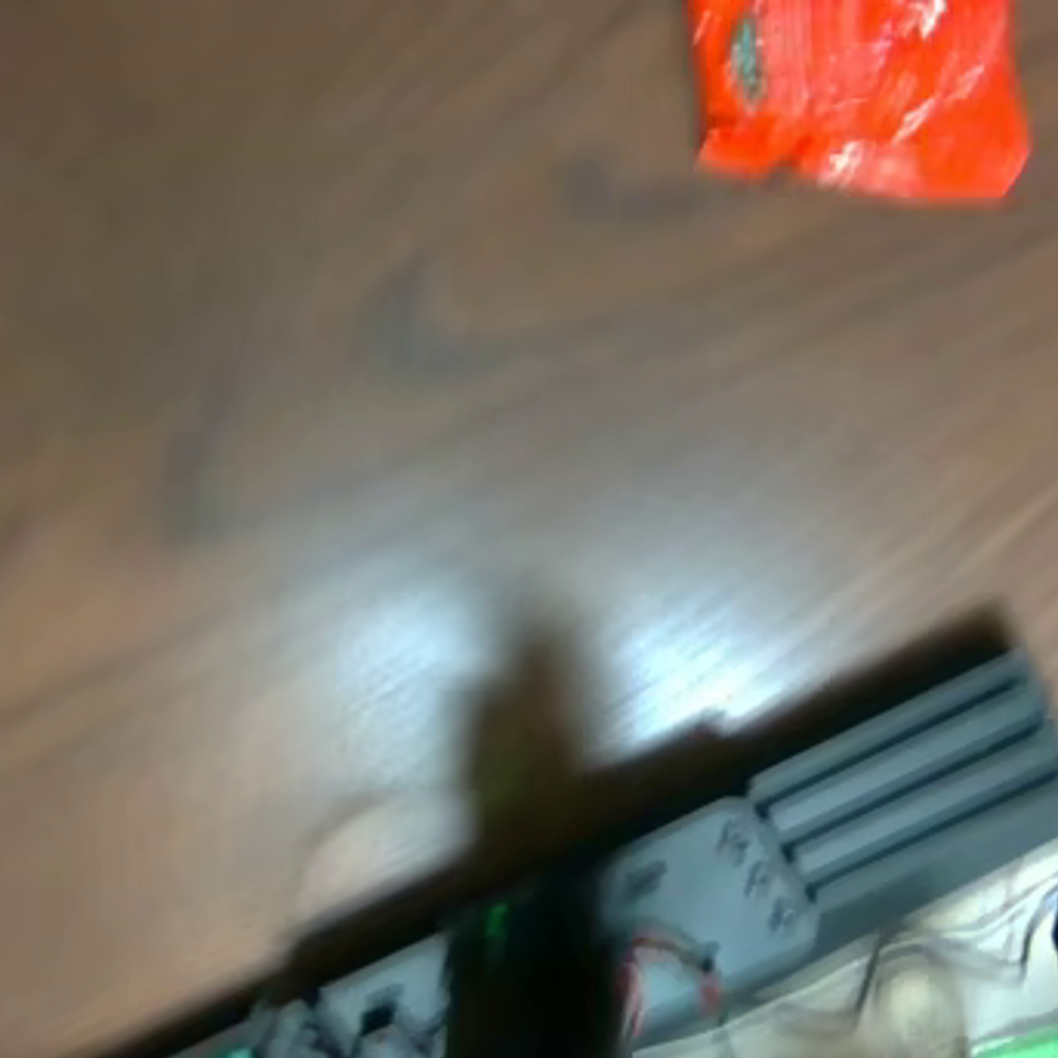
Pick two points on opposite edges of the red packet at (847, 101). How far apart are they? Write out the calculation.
Actual size ~ 8.5 cm
Edge pixels: (704, 101), (1019, 101)
Size in pixels = 1019 - 704 = 315 px
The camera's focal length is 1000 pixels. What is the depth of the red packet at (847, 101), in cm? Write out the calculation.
Depth = focal length * actual size / size in pixels = 1000 * 8.5 / 315 = 27.0 cm
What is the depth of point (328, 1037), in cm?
39.0
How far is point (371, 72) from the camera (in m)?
0.290
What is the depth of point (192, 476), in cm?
33.2
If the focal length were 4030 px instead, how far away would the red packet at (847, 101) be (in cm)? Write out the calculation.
Depth = focal length * actual size / size in pixels = 4030 * 8.5 / 315 = 108.7 cm
